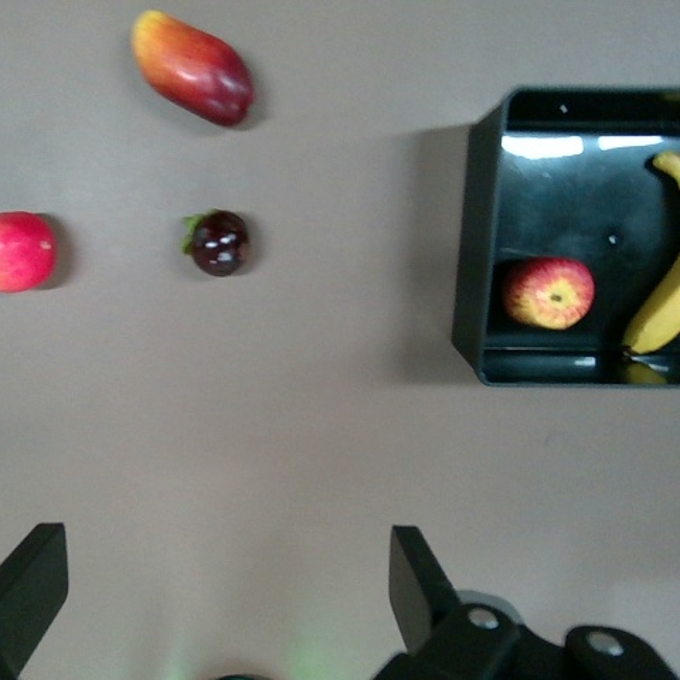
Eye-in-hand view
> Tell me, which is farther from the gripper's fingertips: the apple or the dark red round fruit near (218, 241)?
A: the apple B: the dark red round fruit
A
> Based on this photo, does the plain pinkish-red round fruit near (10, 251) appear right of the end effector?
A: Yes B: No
B
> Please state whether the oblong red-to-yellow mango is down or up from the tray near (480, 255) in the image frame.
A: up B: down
A
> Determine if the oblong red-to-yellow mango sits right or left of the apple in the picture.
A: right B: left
B
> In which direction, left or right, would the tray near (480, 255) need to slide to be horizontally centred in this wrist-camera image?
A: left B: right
A
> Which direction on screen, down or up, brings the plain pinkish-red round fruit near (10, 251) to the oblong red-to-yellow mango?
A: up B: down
A
